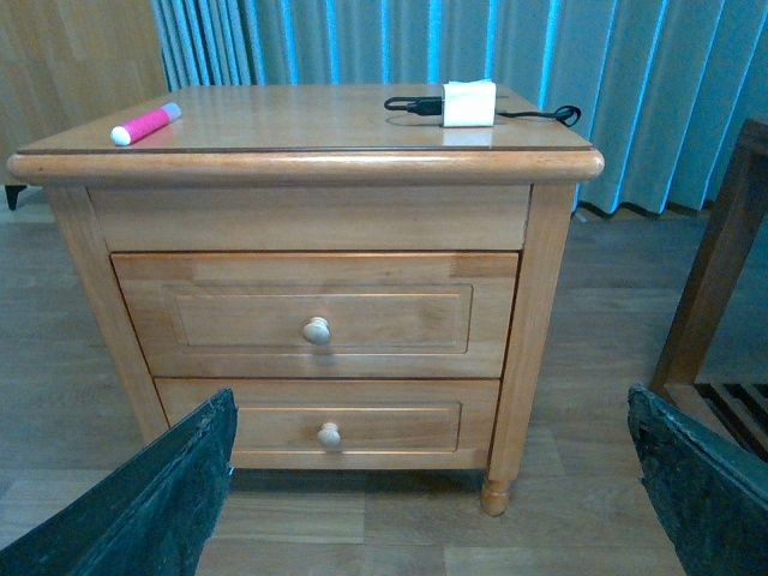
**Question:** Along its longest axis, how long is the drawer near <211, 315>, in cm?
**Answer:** It measures roughly 37.0 centimetres.

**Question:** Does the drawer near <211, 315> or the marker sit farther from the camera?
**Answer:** The drawer sits farther back.

